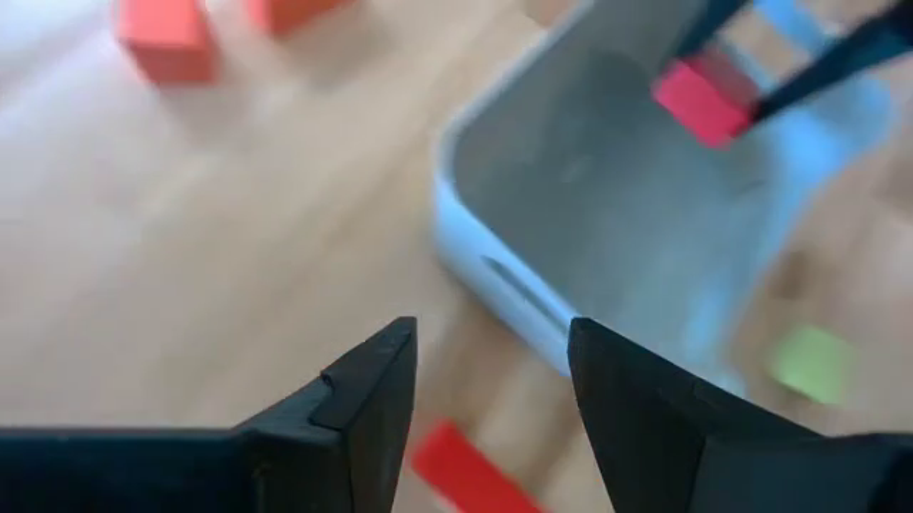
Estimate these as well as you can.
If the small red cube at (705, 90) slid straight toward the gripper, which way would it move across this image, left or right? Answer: left
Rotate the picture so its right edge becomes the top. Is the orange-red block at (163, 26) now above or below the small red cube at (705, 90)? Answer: below
